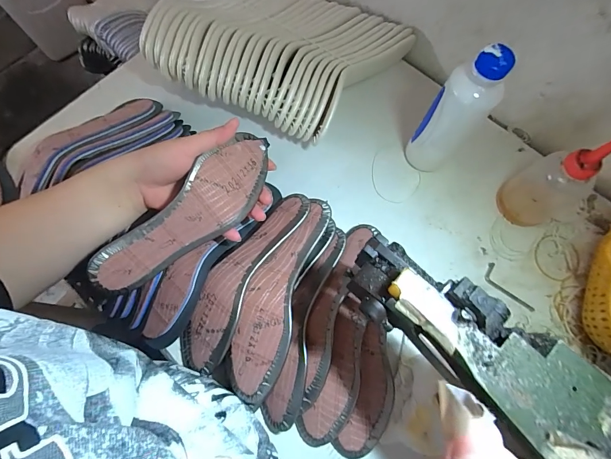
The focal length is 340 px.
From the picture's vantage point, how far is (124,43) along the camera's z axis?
0.753 meters

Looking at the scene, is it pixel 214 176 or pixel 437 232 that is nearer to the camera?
pixel 214 176

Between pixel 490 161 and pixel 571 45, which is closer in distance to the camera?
pixel 571 45

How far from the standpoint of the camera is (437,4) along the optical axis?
1.431ft

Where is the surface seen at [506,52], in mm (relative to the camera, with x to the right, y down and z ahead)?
(179, -157, 303)

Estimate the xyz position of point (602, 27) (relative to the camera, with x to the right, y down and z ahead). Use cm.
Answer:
(28.6, -19.4, 32.7)

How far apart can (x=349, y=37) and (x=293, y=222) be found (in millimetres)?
266

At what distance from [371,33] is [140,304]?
0.444m

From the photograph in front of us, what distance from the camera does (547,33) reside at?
354mm

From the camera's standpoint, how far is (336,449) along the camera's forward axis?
36.5 cm

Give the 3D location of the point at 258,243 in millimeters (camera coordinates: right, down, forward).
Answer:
(-54, 16, 391)

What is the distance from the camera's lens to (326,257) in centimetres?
40.4

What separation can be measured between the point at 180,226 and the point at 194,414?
0.174m

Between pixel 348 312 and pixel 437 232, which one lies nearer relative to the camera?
pixel 348 312

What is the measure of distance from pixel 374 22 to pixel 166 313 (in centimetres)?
45.7

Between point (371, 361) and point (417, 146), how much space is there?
0.859 ft

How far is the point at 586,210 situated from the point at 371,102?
0.315 m

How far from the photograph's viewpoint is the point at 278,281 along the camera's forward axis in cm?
36.2

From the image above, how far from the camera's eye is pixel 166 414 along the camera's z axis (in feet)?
0.913

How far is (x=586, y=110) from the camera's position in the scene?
0.393 meters

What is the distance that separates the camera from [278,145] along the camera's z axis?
479 mm
